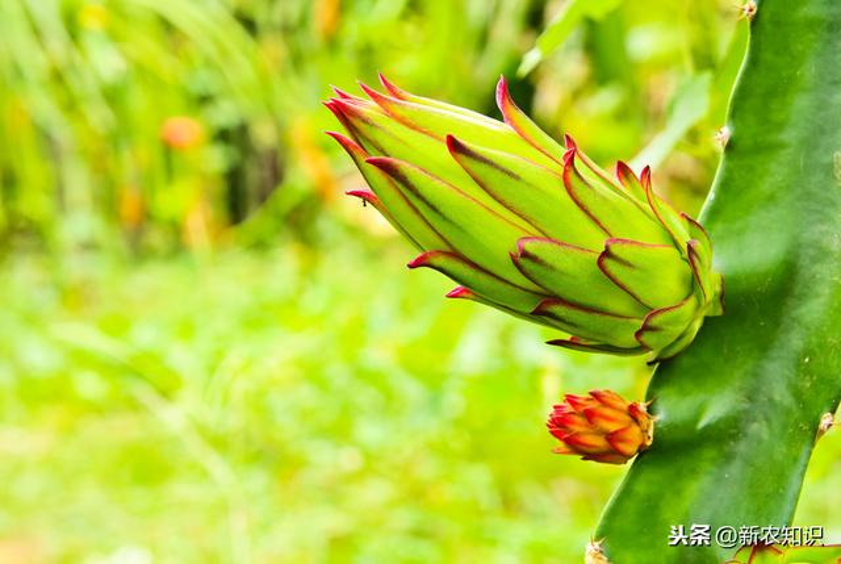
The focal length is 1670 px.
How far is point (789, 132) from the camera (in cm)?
37.7
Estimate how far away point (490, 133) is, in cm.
35.2
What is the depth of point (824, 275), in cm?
36.4
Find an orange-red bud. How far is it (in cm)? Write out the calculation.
Location: (601, 427)
Opposite edges: (547, 422), (652, 431)
Apparent span = sqrt((652 - 547)^2 + (431 - 422)^2) = 105 px
True span ≈ 2.3 cm
Distance from the camera = focal length * true span / apparent span = 1670 * 2.3 / 105 = 36.6 cm
